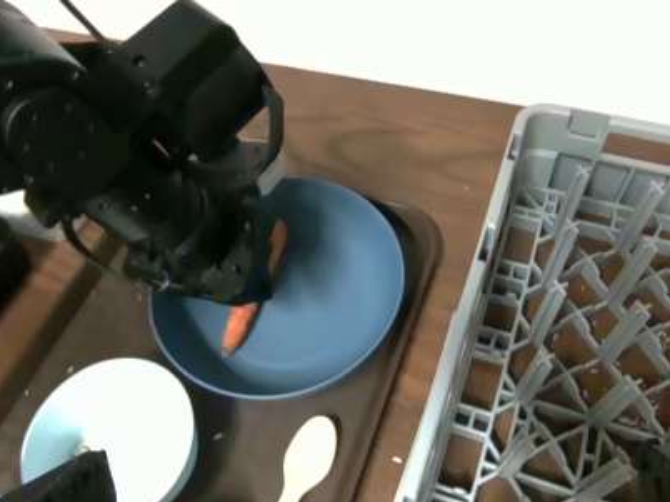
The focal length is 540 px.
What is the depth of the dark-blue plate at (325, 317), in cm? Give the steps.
Physical span ≈ 19.8 cm
Edge pixels: (197, 383), (382, 217)
Span in the image = √((382 − 197)² + (383 − 217)²) = 249 px
Distance = focal length × physical span / span in the image = 540 × 19.8 / 249 = 42.9 cm
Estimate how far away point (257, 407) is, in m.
0.422
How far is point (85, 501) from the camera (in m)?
0.088
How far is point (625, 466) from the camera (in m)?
0.368
